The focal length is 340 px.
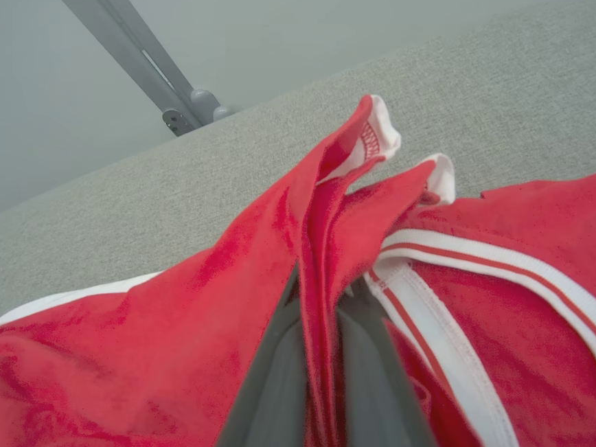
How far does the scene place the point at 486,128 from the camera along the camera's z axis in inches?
7.98

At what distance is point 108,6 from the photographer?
391mm

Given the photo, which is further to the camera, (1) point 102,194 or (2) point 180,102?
(2) point 180,102

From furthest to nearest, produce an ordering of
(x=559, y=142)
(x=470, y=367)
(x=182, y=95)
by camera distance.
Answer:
(x=182, y=95) → (x=559, y=142) → (x=470, y=367)

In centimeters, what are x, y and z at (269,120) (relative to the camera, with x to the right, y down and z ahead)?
(-2.3, -8.3, 27.3)

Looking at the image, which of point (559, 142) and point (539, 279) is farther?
point (559, 142)

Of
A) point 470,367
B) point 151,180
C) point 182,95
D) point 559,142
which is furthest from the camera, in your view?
point 182,95

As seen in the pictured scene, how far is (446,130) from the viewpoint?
21.0cm

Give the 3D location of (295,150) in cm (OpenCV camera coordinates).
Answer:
(-0.2, -5.1, 24.0)

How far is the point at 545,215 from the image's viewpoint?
13.9 cm

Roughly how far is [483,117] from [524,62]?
6.0 centimetres

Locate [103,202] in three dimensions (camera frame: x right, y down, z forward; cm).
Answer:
(-16.3, -1.7, 28.8)

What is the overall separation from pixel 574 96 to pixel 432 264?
0.503 ft

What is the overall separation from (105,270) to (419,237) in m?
0.213

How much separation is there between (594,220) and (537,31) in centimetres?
17.9

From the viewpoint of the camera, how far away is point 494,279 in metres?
0.137

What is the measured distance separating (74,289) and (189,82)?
13.69 inches

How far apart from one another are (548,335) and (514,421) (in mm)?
33

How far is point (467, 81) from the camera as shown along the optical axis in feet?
0.746

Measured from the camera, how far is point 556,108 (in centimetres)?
19.6

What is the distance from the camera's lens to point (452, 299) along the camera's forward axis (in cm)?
14.0

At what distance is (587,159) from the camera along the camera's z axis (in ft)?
0.562

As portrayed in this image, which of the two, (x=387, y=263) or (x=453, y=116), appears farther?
(x=453, y=116)
